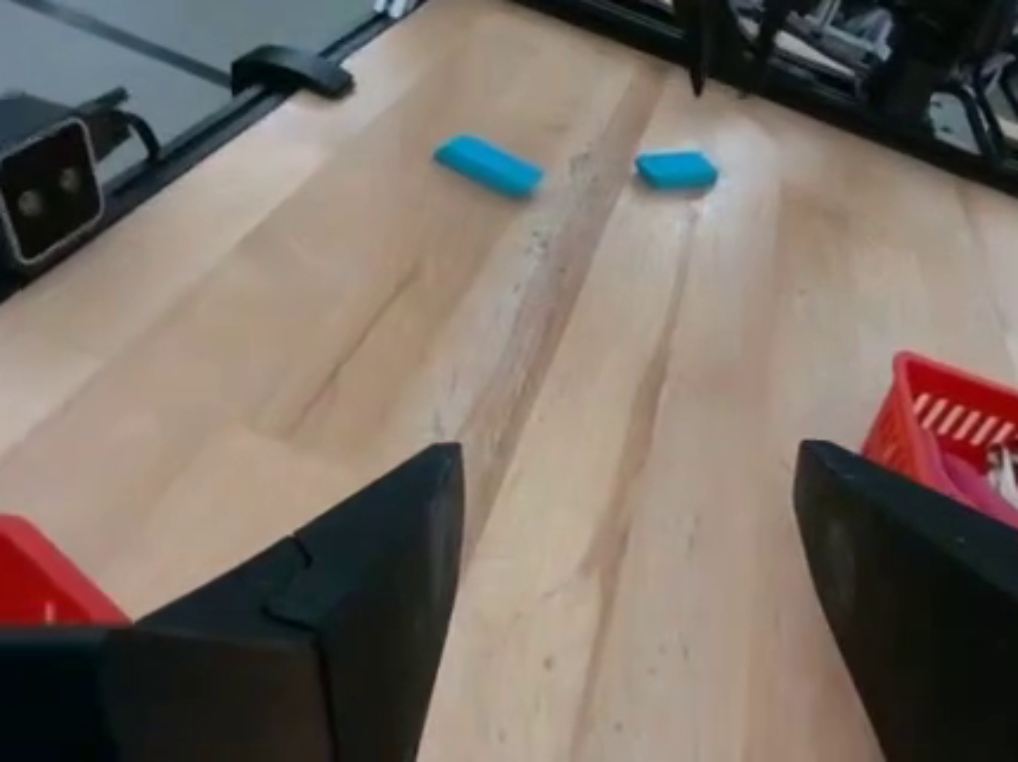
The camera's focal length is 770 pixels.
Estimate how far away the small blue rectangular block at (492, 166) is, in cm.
40.8
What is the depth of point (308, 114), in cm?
40.0
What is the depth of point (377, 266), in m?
0.329
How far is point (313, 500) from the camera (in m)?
0.241
